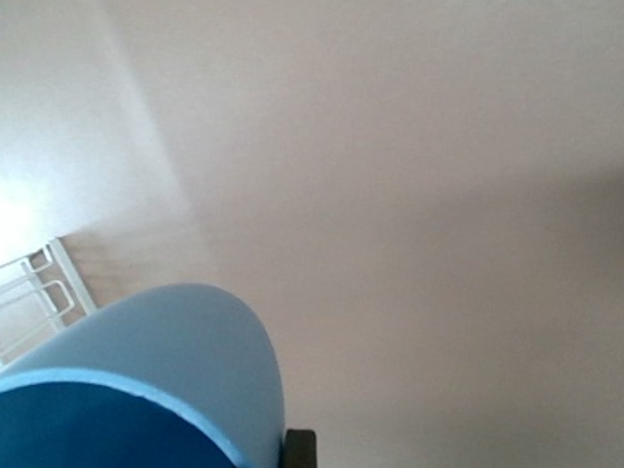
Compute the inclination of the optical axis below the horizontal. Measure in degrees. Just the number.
44

